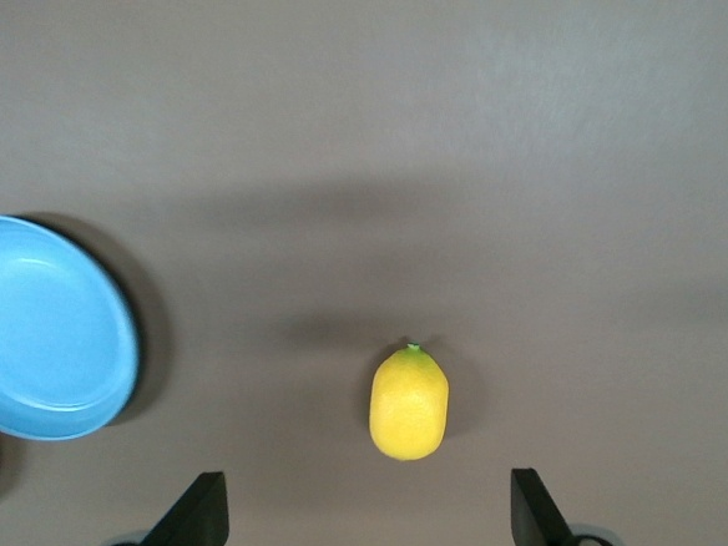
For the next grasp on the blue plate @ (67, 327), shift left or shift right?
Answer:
left
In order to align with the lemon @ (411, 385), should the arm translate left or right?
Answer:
right
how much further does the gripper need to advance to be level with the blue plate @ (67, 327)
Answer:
approx. 24.9 centimetres
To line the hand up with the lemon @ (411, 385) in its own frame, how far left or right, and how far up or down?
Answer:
1.9 centimetres to the right, 2.0 centimetres down
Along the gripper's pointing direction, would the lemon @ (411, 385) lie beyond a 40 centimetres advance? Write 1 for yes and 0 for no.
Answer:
0
